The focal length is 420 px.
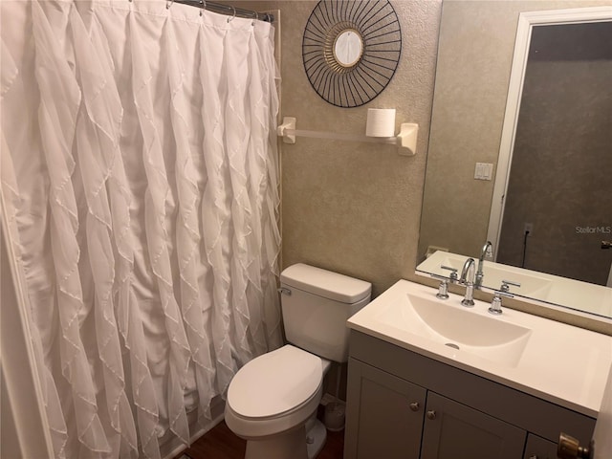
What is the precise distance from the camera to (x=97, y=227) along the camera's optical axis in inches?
55.5

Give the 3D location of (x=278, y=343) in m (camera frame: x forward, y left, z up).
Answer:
(2.42, 0.16, -0.66)

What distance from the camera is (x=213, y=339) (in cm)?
199

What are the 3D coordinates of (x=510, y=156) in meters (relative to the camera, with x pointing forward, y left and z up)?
(1.56, -0.76, 0.27)

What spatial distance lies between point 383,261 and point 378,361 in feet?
1.76

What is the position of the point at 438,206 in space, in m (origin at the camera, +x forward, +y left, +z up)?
(1.76, -0.55, 0.10)

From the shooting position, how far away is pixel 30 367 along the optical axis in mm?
646

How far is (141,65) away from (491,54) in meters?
1.24

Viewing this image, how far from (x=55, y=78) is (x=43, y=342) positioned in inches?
33.0

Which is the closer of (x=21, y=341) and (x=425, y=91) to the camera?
(x=21, y=341)

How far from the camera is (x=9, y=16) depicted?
115cm

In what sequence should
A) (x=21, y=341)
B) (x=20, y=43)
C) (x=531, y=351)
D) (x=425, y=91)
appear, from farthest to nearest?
(x=425, y=91) > (x=531, y=351) > (x=20, y=43) > (x=21, y=341)

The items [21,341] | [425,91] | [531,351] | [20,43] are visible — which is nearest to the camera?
[21,341]

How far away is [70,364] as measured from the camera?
1430 millimetres

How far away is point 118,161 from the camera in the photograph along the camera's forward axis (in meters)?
1.44

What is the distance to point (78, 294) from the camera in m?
1.40

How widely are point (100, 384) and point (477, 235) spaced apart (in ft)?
5.14

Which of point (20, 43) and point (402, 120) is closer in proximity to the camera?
point (20, 43)

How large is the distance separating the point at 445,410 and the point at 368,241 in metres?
0.80

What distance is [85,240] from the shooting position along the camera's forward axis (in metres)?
1.43

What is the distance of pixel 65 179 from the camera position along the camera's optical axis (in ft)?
4.29

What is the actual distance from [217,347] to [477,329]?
1.16 m

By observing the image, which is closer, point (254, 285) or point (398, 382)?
point (398, 382)
